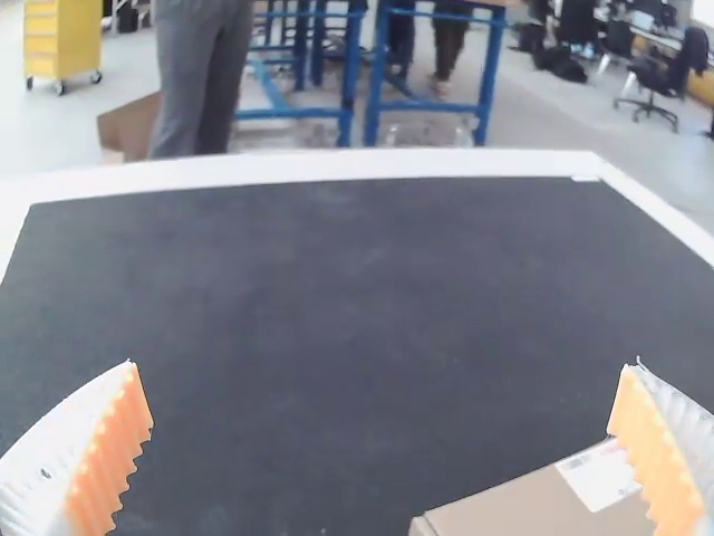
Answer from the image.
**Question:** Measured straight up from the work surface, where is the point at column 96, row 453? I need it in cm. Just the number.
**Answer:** 27.9

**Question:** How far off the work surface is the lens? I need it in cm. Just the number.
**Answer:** 36.1

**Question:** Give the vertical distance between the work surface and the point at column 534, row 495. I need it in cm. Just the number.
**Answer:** 8.9

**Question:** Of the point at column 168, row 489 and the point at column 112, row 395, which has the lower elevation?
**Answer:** point at column 168, row 489

